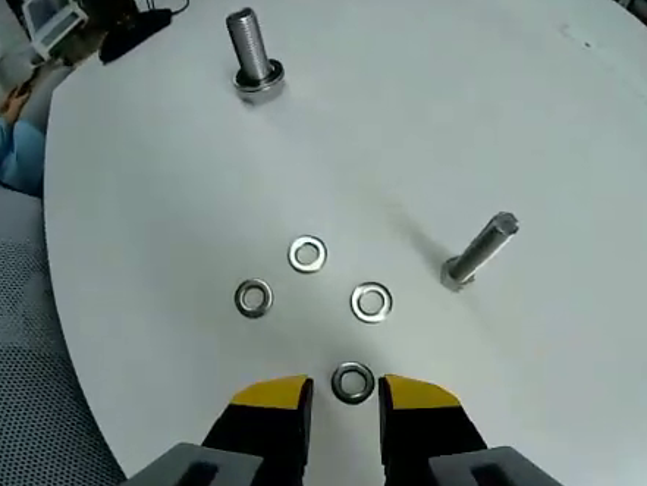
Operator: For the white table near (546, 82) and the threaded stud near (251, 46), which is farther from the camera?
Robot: The white table.
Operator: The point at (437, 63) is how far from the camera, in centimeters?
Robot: Approximately 20.7cm.
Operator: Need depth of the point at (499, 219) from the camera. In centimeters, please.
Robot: Approximately 8.9cm.
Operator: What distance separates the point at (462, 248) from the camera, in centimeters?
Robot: Approximately 15.0cm.
